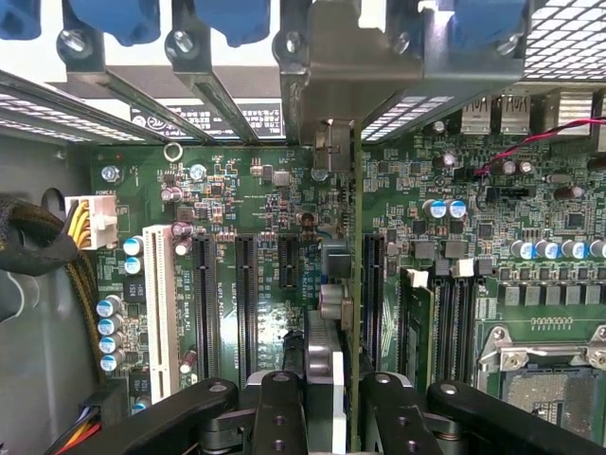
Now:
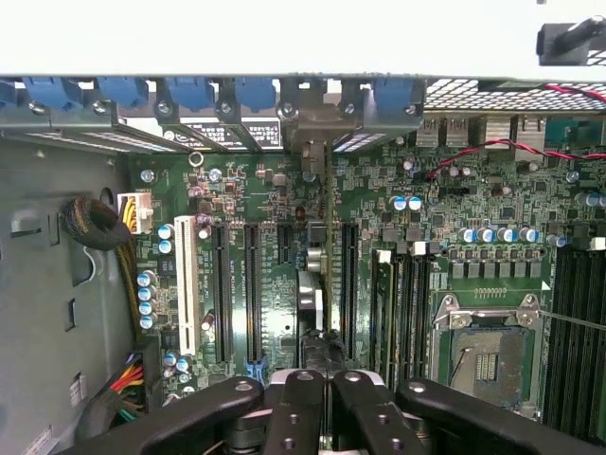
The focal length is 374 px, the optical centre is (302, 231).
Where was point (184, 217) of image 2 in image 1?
[155, 227]
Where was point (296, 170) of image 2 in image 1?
[303, 166]
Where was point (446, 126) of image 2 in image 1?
[501, 107]
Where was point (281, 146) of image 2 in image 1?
[284, 135]
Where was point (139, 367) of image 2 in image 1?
[95, 425]
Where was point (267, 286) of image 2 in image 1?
[265, 316]
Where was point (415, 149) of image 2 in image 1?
[456, 138]
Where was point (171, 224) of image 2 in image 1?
[141, 236]
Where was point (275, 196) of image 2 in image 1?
[275, 200]
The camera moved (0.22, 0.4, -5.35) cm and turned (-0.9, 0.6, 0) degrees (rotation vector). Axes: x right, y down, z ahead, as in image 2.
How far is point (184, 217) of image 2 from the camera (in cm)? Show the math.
In image 1: (155, 227)
Lens distortion: small
Corrected for the turn = (155, 227) rotated by (0.9, -0.6, 0) degrees = (150, 221)
Shift in x = 150 - 184 = -34 px
Pixels from centre = 150 - 302 = -152 px
Depth = (focal length · move right - pixels from centre · move ahead) / shift = (374 · 0.22 - (-152) · (-5.35)) / (-34) = (82.28 - 813.2) / (-34) = -730.92 / (-34) = 21.5 cm
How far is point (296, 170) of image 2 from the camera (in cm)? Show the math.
In image 1: (303, 166)
Lens distortion: small
Corrected for the turn = (303, 166) rotated by (0.9, -0.6, 0) degrees = (299, 160)
Shift in y = 160 - 170 = -10 px
Pixels from centre = 160 - 231 = -71 px
Depth = (focal length · move down - pixels from centre · move ahead) / shift = (374 · 0.4 - (-71) · (-5.35)) / (-10) = (149.6 - 379.85) / (-10) = -230.25 / (-10) = 23.0 cm
